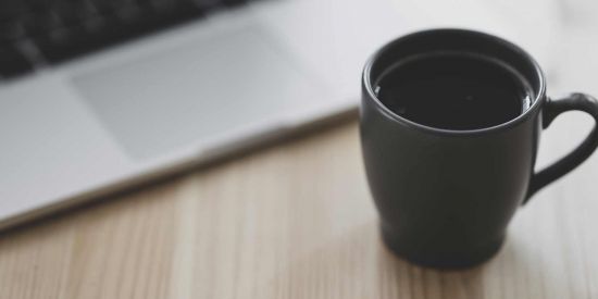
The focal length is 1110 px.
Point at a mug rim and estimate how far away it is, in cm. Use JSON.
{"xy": [445, 131], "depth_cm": 48.7}
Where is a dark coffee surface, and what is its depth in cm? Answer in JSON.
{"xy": [453, 91], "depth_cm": 53.3}
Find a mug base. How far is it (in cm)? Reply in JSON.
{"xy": [445, 259], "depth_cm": 55.1}
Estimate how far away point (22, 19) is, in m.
0.652
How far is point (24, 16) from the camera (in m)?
0.653
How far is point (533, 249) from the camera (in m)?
0.571
